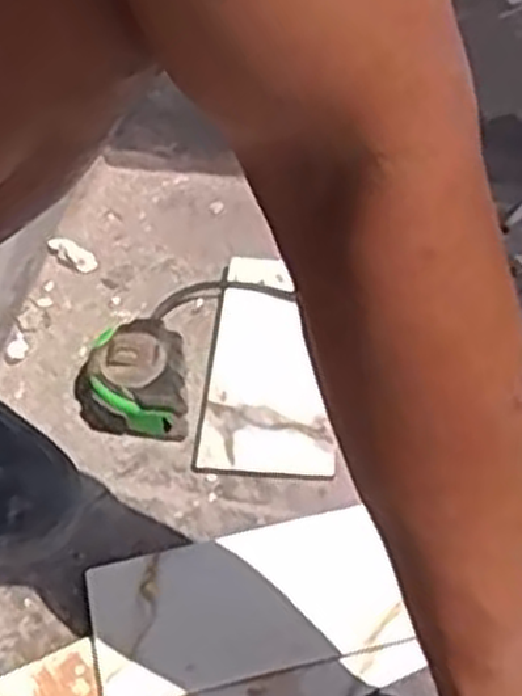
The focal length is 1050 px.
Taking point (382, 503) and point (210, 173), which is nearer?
point (382, 503)

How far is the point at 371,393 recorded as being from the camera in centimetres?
34.2

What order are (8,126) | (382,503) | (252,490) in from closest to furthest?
(8,126) < (382,503) < (252,490)

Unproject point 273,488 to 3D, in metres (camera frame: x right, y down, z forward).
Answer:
(0.008, 0.092, 0.688)

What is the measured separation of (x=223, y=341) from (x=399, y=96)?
484mm

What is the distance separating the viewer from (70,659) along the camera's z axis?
0.613 metres

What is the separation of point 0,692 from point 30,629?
4.2 centimetres

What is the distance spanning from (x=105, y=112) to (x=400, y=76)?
0.116 metres

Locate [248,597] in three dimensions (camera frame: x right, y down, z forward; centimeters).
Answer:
(-0.8, 14.9, 62.7)

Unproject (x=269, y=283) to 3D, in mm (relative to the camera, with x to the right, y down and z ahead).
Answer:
(6, -48, 789)

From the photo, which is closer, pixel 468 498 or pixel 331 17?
pixel 331 17

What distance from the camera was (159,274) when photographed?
812mm

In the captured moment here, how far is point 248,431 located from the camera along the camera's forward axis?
703mm

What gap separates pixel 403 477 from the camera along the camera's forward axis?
1.167 ft

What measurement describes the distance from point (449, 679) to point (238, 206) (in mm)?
524

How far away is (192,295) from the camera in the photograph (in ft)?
2.582

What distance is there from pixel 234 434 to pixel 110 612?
14.7cm

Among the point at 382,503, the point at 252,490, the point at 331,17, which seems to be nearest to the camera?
the point at 331,17

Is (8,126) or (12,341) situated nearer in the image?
(8,126)

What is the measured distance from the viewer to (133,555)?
0.655m

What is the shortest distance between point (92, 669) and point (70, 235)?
385 millimetres

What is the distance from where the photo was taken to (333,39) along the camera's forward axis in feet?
0.868

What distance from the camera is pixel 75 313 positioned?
0.783 m
